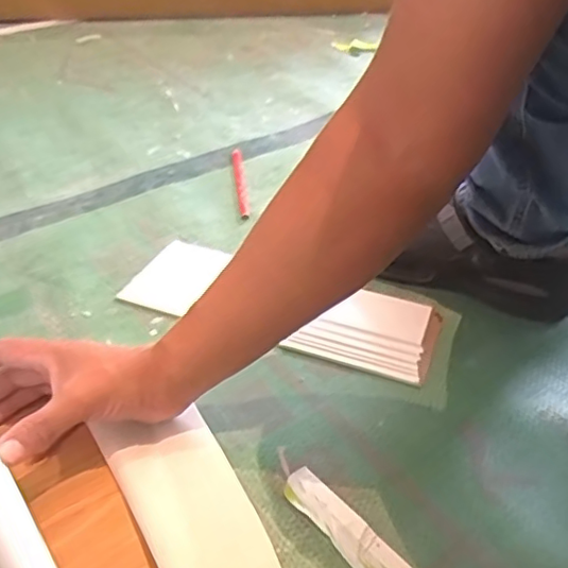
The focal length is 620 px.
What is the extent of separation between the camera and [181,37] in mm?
1222

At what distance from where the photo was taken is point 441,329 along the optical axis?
60.1 centimetres

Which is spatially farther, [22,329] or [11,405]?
[22,329]

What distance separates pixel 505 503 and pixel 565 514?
0.143ft

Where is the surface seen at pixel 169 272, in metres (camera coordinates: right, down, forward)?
(-0.120, -0.012, 0.661)

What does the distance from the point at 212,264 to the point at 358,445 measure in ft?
0.88

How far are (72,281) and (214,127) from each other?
1.220 ft

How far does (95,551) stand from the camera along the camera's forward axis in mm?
430

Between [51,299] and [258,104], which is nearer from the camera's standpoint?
[51,299]

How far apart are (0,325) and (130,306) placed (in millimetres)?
118

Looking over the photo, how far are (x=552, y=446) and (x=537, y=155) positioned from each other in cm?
23.5

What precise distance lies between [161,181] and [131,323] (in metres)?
0.26

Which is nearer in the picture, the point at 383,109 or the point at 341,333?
the point at 383,109

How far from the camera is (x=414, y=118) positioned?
1.178 feet

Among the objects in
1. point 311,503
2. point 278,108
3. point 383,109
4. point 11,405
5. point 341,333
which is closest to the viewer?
point 383,109

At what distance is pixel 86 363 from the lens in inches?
17.96

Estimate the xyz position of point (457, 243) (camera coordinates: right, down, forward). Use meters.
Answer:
(0.165, -0.038, 0.588)

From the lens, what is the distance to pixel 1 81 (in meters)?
1.01

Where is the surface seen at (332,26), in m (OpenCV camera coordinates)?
(0.103, -0.538, 1.318)

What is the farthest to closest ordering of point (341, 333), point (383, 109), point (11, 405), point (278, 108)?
1. point (278, 108)
2. point (341, 333)
3. point (11, 405)
4. point (383, 109)

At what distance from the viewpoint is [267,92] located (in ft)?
3.40

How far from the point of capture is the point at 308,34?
1.28m

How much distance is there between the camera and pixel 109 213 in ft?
2.45
